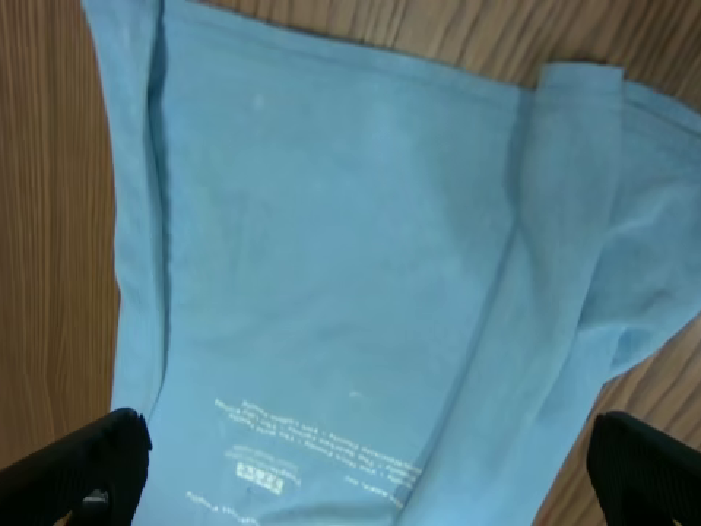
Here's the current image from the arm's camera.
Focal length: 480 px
Is the fabric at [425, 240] right of the gripper or left of it? Reply in plain English. -> The answer is right.
Question for the scene: gripper goes 8 centimeters ahead in its facing direction — is the fabric still beyond it? -> yes
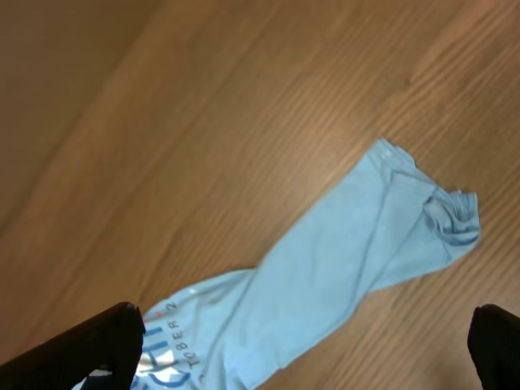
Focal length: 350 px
Is the fabric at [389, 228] right of the gripper or left of it? Reply in plain English. -> The answer is right.
Question for the scene: gripper goes 39 centimeters ahead in its facing direction — is the fabric still beyond it? -> no
